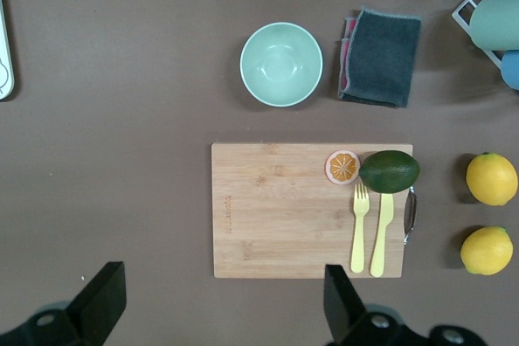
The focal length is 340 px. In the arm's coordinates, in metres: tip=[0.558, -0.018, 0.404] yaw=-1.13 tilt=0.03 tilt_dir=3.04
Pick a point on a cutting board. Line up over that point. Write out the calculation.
Cutting board: pixel (284, 221)
Where the gripper would land: (245, 150)
Gap right in the picture ≈ 0.065 m
Gap up in the picture ≈ -0.123 m
Picture right, in the arm's axes = (cos(yaw), sin(yaw)) = (cos(-1.13), sin(-1.13)) = (0.427, -0.904)
Picture up, in the arm's axes = (-sin(yaw), cos(yaw)) = (0.904, 0.427)
Move = gap right × picture right + gap up × picture up = 0.065 × (0.427, -0.904) + (-0.123) × (0.904, 0.427) = (-0.083, -0.111) m
Goal = tip + move = (0.558, -0.018) + (-0.083, -0.111) = (0.475, -0.129) m
Distance to move = √((-0.083)² + (-0.111)²) = 0.139 m
Already lined up (within 0.02 m)? 0.139 ≥ 0.02, so no
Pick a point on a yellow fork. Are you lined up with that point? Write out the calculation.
Yellow fork: pixel (362, 206)
Where the gripper would land: (245, 150)
Gap right in the picture ≈ 0.193 m
Gap up in the picture ≈ -0.095 m
Picture right, in the arm's axes = (cos(yaw), sin(yaw)) = (cos(-1.13), sin(-1.13)) = (0.427, -0.904)
Picture up, in the arm's axes = (-sin(yaw), cos(yaw)) = (0.904, 0.427)
Move = gap right × picture right + gap up × picture up = 0.193 × (0.427, -0.904) + (-0.095) × (0.904, 0.427) = (-0.003, -0.215) m
Goal = tip + move = (0.558, -0.018) + (-0.003, -0.215) = (0.555, -0.233) m
Distance to move = √((-0.003)² + (-0.215)²) = 0.215 m
Lined up (within 0.02 m)? 0.215 ≥ 0.02, so no
